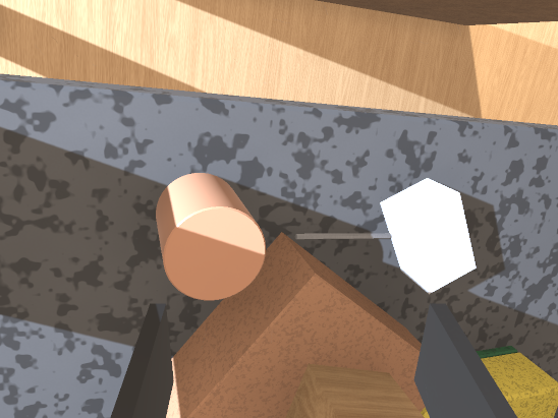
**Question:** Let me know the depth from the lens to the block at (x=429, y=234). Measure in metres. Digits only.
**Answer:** 0.211

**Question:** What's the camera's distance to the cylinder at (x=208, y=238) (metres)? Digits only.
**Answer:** 0.154

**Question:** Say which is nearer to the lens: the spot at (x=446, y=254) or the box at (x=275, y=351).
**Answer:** box at (x=275, y=351)

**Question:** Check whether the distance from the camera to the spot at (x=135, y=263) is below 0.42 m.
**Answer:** Yes.

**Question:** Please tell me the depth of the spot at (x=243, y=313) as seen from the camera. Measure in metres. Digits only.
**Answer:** 0.195

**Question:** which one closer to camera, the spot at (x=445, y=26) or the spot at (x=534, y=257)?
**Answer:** spot at (x=534, y=257)

